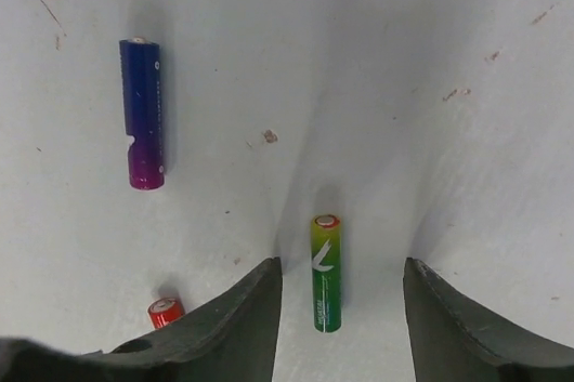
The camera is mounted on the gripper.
Fingertips to the red battery at column 166, row 310, what's the distance?
(A) 11.2 centimeters (B) 6.6 centimeters
Answer: B
Give the along-axis distance from the fingertip plane to the dark blue battery at column 140, row 55.
(A) 2.6 centimeters (B) 3.8 centimeters
Answer: A
How far do the arm's fingertips sit from the green battery at column 325, row 231?
(A) 2.7 centimeters (B) 1.7 centimeters
Answer: B
The dark blue battery at column 140, row 55 sits on which side of the fingers, left or right?
(A) right (B) left
Answer: B
